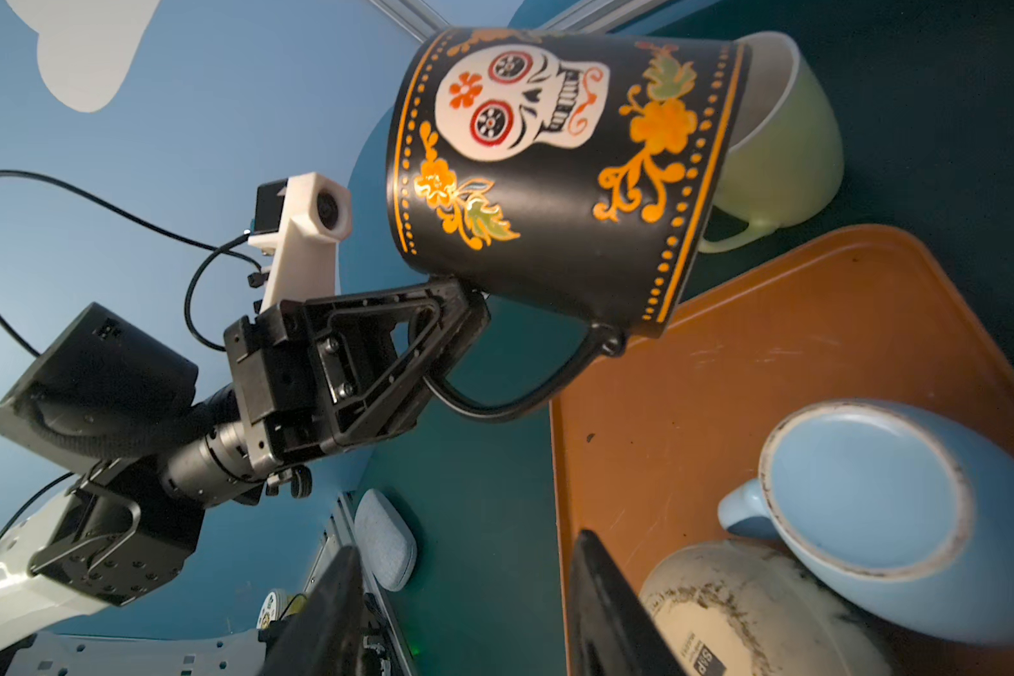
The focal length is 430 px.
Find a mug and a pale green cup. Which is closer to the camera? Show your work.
Mug: pixel (558, 163), depth ≈ 13.9 cm
Pale green cup: pixel (785, 150), depth ≈ 24.8 cm
Depths: 13.9 < 24.8
Closer to the camera: mug
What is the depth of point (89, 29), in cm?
53.5
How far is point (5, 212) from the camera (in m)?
0.534
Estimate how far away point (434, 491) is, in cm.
54.8
